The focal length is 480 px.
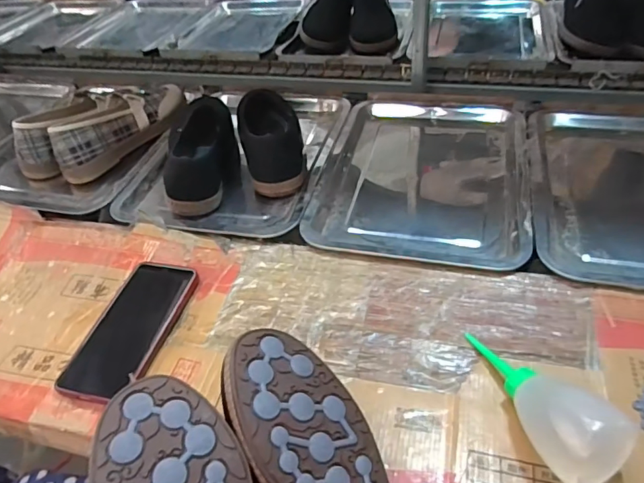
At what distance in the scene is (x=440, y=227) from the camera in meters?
0.59

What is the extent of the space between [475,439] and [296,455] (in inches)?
6.05

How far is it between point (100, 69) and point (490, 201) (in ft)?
3.05

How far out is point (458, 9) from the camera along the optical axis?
46.08 inches

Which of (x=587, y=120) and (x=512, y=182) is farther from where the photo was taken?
(x=587, y=120)

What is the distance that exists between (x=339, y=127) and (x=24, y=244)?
1.543ft

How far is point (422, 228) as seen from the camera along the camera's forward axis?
1.959ft

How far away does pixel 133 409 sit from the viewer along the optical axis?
1.105 ft

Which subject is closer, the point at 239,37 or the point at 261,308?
the point at 261,308

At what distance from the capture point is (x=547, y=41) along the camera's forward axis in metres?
0.99

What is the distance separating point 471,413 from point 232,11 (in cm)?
125.1

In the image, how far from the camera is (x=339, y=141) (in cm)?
74.5

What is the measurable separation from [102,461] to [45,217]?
436 mm

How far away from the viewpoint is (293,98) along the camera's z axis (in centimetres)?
85.6

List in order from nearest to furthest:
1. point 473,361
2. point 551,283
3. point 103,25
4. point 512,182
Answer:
point 473,361 < point 551,283 < point 512,182 < point 103,25

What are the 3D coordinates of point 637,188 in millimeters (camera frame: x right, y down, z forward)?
(415, -70, 633)

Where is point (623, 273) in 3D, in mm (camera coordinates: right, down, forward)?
(316, 33, 506)

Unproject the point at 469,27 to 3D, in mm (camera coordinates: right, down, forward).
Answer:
(340, -493, 1114)

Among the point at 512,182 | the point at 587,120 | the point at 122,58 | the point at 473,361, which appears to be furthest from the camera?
the point at 122,58

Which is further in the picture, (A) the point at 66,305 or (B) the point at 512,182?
(B) the point at 512,182

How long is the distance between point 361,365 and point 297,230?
0.650ft

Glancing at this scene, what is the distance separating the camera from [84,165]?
2.338ft

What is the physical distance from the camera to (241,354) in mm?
370
